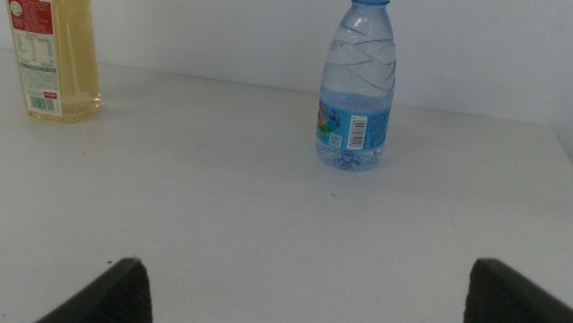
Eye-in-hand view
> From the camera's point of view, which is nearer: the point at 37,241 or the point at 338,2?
The point at 37,241
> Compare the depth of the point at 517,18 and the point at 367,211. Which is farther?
The point at 517,18
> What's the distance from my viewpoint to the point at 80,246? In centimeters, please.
37.6 cm
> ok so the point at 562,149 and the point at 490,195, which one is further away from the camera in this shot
The point at 562,149
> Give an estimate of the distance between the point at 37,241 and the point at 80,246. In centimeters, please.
3.2 cm
